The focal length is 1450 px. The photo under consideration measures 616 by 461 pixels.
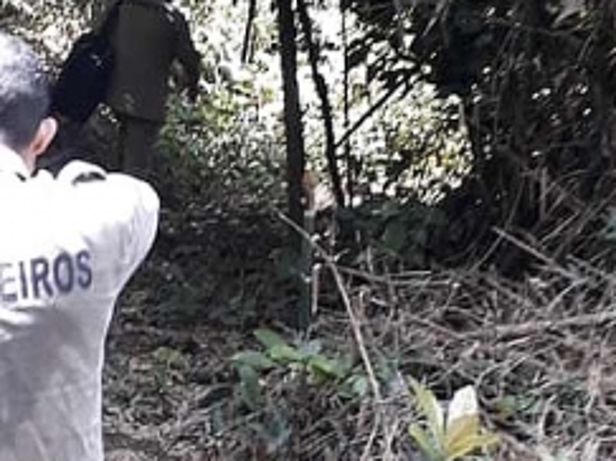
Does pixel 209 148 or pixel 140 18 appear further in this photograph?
pixel 209 148

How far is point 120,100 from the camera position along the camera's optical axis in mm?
7443

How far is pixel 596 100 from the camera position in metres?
5.25

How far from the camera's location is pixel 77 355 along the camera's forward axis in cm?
209

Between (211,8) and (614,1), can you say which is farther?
(211,8)

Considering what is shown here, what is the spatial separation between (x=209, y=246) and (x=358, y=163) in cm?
84

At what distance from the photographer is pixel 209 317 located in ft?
20.2

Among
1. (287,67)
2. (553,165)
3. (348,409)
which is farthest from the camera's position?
(287,67)

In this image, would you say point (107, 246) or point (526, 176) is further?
point (526, 176)

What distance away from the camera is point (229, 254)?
702cm

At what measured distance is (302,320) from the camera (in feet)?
17.7

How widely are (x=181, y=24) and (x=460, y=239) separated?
8.20 feet

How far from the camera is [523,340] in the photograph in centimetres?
444

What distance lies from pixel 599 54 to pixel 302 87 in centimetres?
320

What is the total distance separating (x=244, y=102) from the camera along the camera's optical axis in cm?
1027

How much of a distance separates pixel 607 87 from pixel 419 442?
201cm

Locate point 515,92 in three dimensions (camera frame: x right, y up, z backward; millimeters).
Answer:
(797, 532, -5673)

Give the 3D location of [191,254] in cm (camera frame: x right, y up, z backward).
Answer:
(-57, -12, -705)

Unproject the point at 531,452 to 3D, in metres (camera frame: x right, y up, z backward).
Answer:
(0.58, -0.58, -3.84)

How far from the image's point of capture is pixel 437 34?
20.2ft

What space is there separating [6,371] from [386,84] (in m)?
4.92

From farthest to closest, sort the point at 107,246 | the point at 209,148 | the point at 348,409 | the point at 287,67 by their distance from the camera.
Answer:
the point at 209,148 > the point at 287,67 > the point at 348,409 > the point at 107,246

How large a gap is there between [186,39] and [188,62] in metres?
0.14
